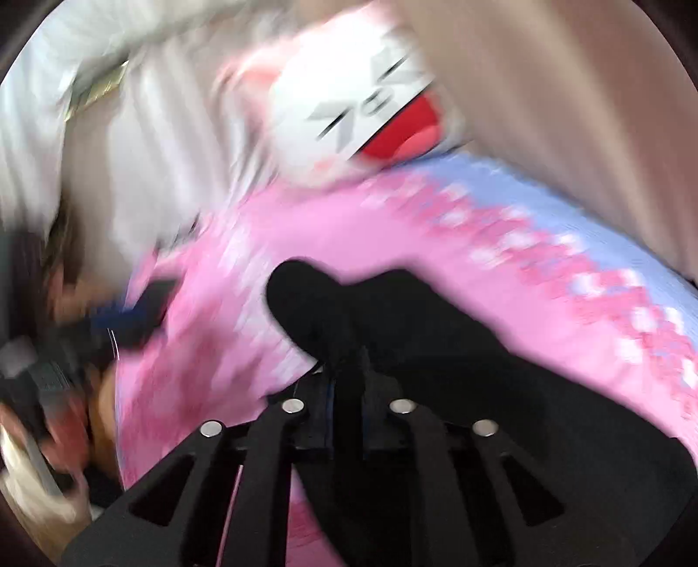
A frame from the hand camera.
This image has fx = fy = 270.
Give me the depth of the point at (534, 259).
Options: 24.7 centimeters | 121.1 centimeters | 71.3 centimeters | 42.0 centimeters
24.7 centimeters
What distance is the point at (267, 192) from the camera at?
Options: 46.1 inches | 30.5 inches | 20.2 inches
20.2 inches
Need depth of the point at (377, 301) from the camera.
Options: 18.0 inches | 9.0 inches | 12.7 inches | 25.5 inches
9.0 inches
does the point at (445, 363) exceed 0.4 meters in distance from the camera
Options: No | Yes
No
